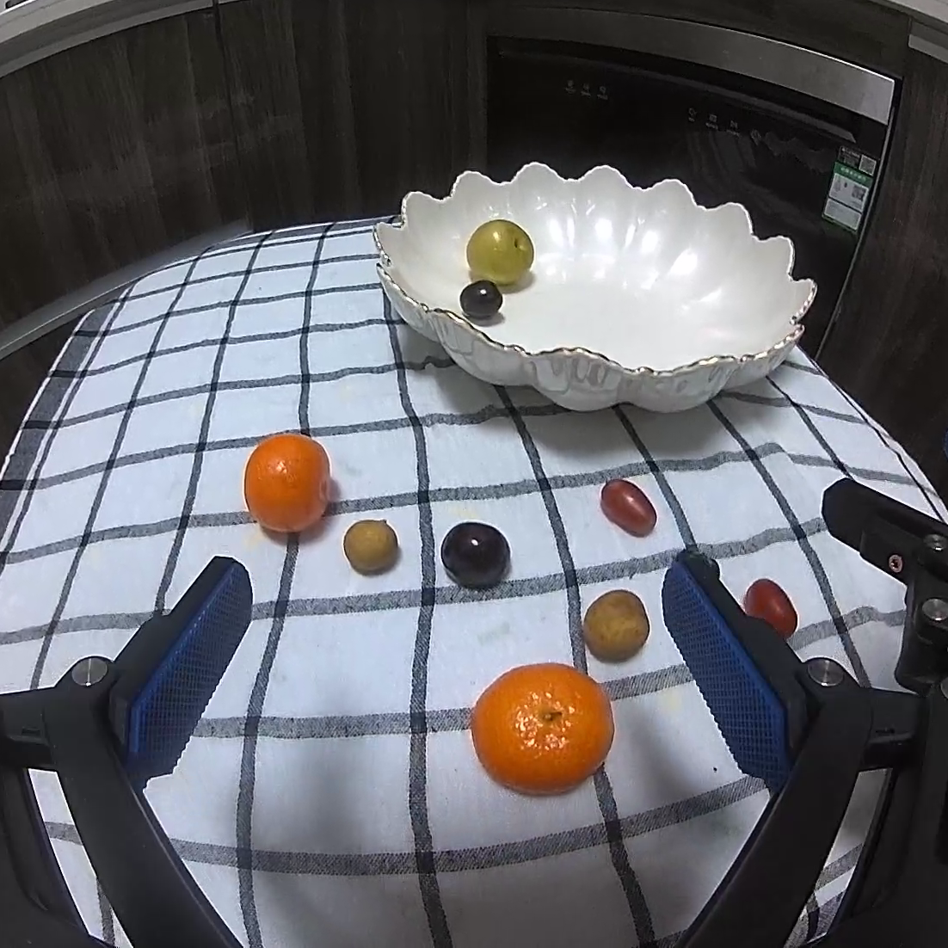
Does the width of the dark plum at (474, 555) fall short of 6 cm? Yes
Moving the dark plum at (474, 555) so it sits at the dark grape at (481, 298): farther from the camera, or closer to the camera? Farther
Taking the oven at (686, 131) as reference, does the checked cloth at (325, 364) lie to the right or left of it in the picture? Left
Which direction, right or left, gets the green fruit at (500, 252) over to the oven at (686, 131)? Right
which direction does the green fruit at (500, 252) need to be dragged to reach the white scalloped bowl at (679, 338), right or left? Right
